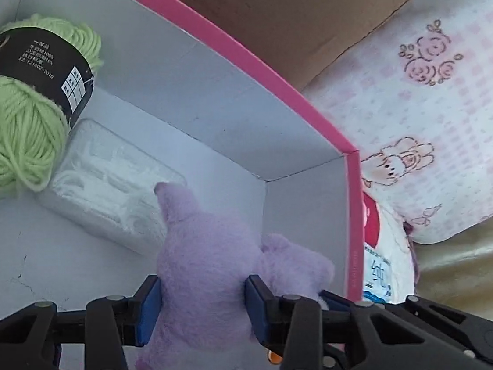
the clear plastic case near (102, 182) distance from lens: 202 millimeters
